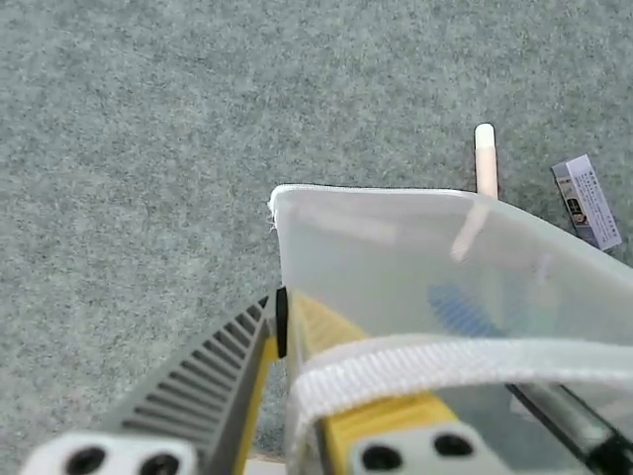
Q: What's the straight distance from the small packet seen at column 587, row 204 over to the pen seen at column 486, row 159 (millimeters)? Leave out the unit.
A: 71
Q: Estimate the distance between the camera and the table seen at column 148, row 148. Report lengths in millimeters. Leave out the unit.
A: 270
Q: Less than 120 mm from the camera: is that where the pen seen at column 486, row 159 is?
A: No.
Q: How long would a straight line from the table seen at column 148, row 148 to the point at column 581, row 83 be (millimeters)? Leave out the unit.
A: 276
